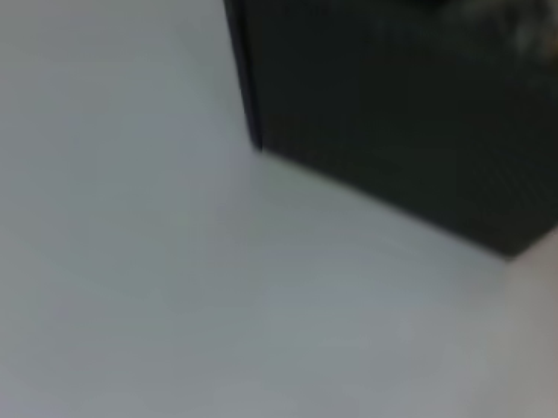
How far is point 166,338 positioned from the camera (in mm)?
222

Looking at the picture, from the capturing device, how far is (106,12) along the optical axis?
239 mm

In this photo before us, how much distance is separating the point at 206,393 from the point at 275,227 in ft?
0.141

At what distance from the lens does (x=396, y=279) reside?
224 mm

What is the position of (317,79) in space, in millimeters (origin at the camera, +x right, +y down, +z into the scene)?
(7, -23, 164)

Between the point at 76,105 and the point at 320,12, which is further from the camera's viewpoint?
the point at 76,105

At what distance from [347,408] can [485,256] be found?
0.050 metres

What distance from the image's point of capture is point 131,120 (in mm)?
233

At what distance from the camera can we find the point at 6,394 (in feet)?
0.723

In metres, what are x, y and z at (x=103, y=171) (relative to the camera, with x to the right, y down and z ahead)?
(-0.044, -0.009, 0.231)

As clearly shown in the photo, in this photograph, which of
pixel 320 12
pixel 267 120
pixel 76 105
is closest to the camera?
pixel 320 12

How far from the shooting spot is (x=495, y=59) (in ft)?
0.416

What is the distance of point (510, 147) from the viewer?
155 millimetres

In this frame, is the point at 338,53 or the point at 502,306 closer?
the point at 338,53

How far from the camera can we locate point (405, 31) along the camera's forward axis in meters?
0.130

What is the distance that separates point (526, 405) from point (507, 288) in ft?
0.090

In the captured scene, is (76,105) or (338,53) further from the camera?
(76,105)

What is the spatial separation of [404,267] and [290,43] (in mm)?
88

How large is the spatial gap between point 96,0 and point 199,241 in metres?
0.070

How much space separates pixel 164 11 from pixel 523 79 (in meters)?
0.132

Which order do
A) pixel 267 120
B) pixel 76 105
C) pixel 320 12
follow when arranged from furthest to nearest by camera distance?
pixel 76 105 > pixel 267 120 > pixel 320 12

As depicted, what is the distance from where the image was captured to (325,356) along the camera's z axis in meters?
0.221

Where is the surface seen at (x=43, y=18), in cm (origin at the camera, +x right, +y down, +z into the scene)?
(-6.1, -5.0, 23.9)
